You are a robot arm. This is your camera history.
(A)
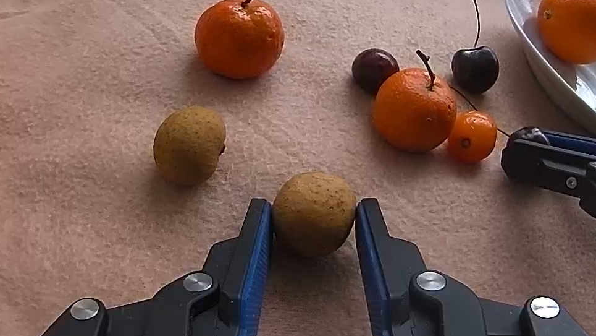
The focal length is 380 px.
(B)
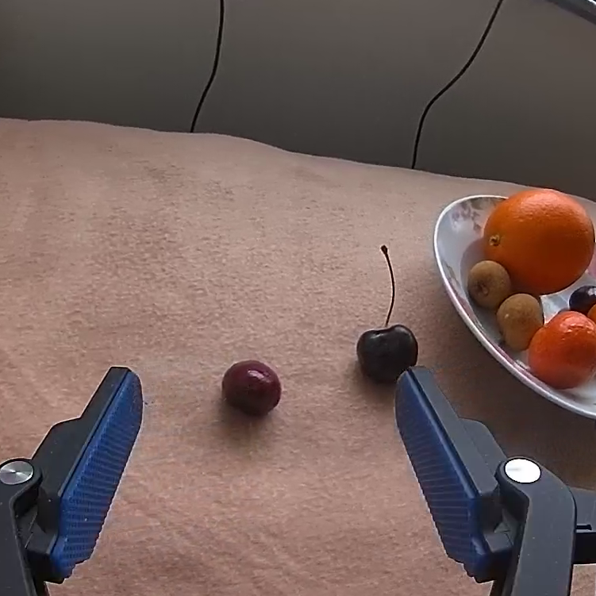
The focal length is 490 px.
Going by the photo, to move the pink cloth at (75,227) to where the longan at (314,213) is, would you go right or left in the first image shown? right
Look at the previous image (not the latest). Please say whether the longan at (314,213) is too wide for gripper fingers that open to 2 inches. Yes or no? no
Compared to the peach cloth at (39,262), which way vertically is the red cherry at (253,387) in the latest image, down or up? down
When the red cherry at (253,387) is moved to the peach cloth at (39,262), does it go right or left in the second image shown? left
